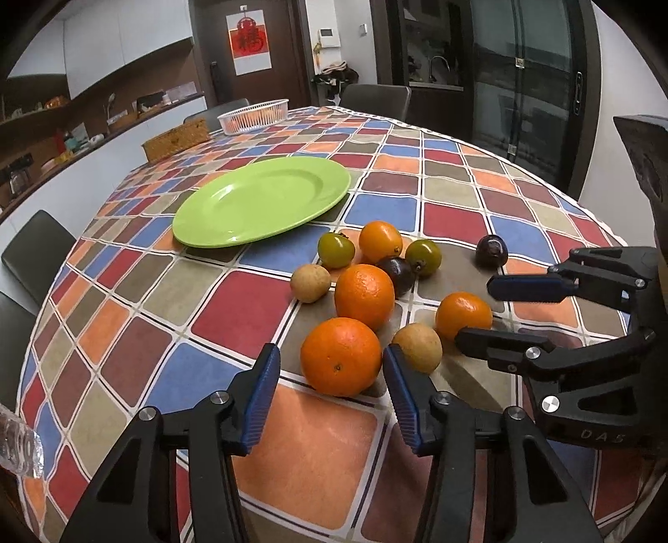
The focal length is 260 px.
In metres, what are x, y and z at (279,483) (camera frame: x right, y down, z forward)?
(-0.026, 0.100, 0.098)

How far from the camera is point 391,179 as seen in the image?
30.7cm

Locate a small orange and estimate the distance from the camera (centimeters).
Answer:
(464, 315), 13.0 centimeters

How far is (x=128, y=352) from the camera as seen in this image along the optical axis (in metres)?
0.159

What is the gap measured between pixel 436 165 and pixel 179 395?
0.418 meters

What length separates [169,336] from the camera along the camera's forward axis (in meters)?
0.169

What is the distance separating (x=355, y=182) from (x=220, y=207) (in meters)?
0.175

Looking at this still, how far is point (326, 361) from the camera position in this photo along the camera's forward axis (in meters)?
0.114

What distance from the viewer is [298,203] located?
0.898ft

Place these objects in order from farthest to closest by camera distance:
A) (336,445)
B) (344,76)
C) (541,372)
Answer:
(344,76) → (336,445) → (541,372)

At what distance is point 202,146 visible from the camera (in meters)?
0.697

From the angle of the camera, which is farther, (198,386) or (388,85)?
(388,85)

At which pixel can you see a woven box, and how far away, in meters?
(175,140), 0.688 meters

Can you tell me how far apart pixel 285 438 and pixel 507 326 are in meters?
0.156

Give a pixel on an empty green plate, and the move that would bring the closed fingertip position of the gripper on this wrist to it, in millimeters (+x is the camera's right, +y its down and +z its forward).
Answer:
(259, 201), offset (-86, -135, 161)

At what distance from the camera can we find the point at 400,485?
0.303ft

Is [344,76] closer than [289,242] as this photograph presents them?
No

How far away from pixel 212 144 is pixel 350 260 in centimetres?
76.2

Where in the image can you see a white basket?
(255,117)

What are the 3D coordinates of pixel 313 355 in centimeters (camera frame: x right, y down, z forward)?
(-0.8, 3.3, 11.7)

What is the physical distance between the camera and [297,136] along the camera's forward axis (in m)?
0.540
